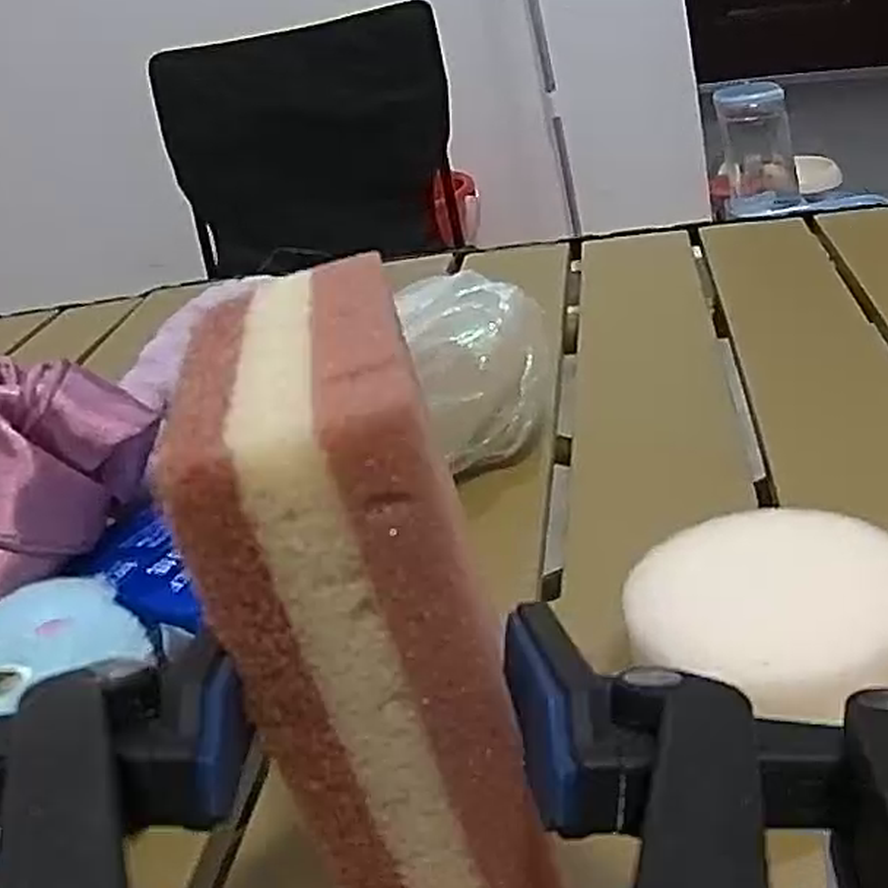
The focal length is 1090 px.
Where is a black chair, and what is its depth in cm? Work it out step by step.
Pixel: (304, 136)
Endpoints: (175, 178), (448, 121)
Span in the image = √((448 − 175)² + (178 − 121)²) = 279 px
Real span ≈ 34.8 cm
Depth = focal length × real span ÷ span in the image = 1090 × 34.8 ÷ 279 = 136.0 cm
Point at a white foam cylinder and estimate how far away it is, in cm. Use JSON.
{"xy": [774, 611], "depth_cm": 19.2}
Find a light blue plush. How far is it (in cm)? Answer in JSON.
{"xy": [34, 633], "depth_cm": 22.2}
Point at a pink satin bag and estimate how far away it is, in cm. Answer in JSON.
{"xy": [12, 465], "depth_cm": 25.8}
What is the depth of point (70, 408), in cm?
26.4
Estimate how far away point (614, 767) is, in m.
0.10
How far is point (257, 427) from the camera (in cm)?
11.1
